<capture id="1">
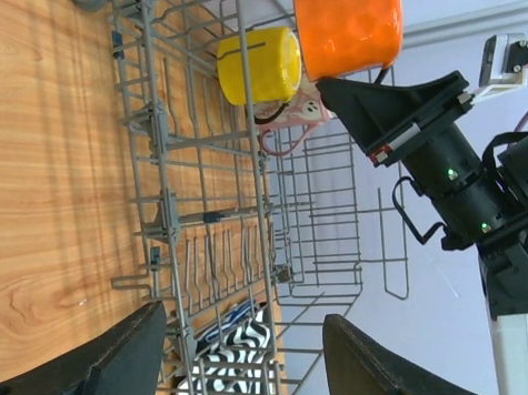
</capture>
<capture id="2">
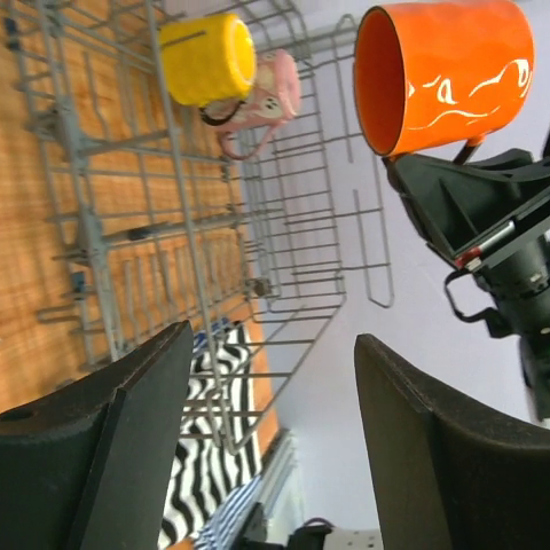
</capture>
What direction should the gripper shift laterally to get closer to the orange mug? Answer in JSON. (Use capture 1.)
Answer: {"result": "right"}
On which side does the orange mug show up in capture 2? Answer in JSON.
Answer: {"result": "right"}
